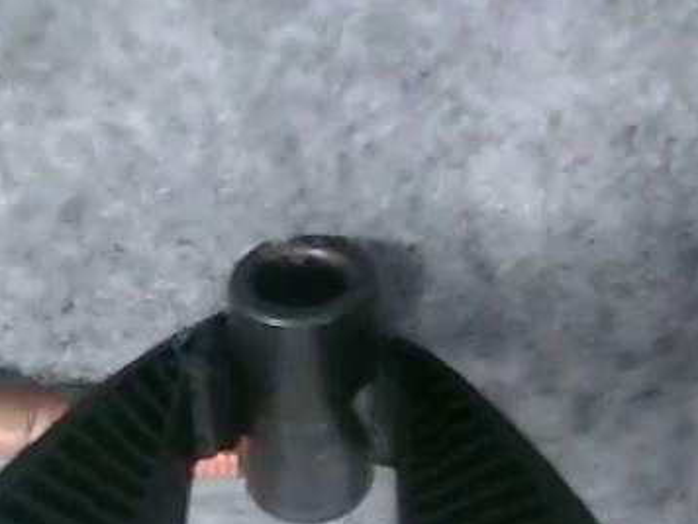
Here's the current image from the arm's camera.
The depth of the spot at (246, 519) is 5.6 in.
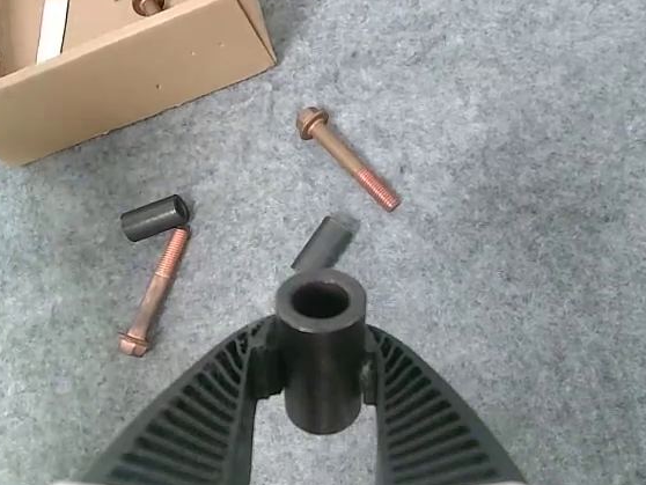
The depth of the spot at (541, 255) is 10.3 in.
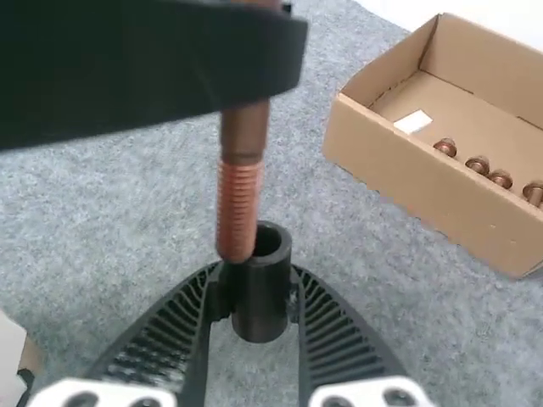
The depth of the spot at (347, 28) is 18.6 in.
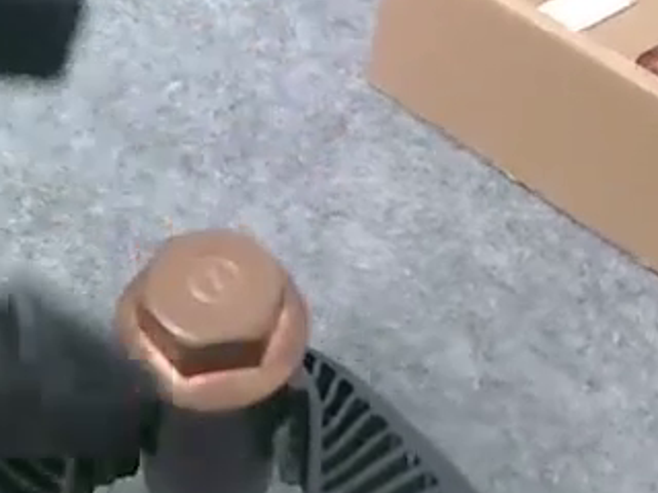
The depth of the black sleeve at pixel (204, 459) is 4.6 in.
